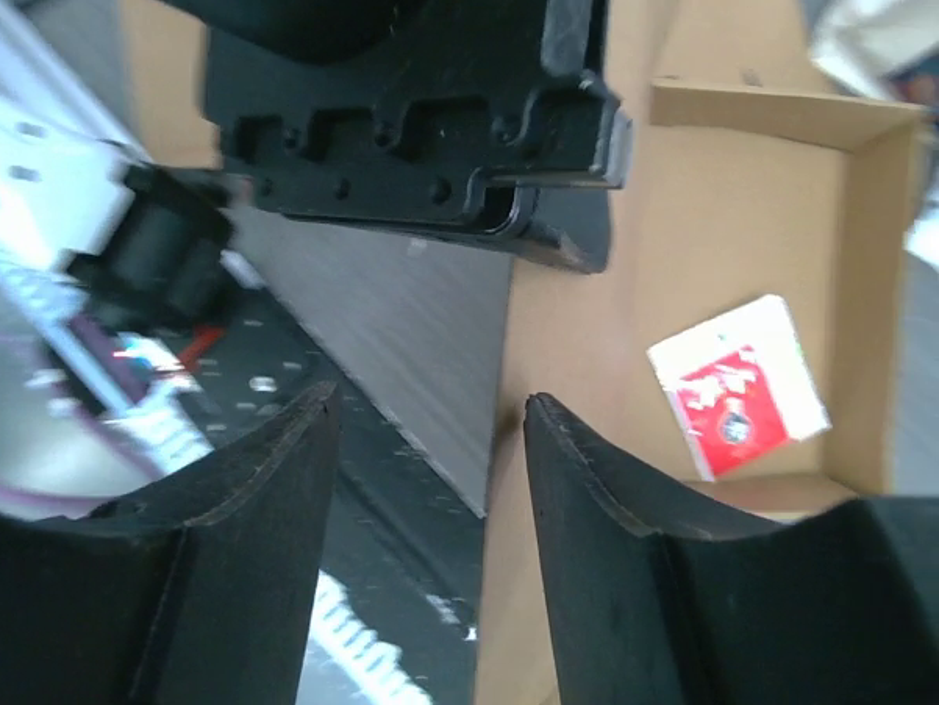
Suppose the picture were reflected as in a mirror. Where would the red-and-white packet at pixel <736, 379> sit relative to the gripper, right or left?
left
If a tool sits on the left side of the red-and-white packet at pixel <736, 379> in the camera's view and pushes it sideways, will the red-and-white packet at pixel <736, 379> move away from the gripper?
yes
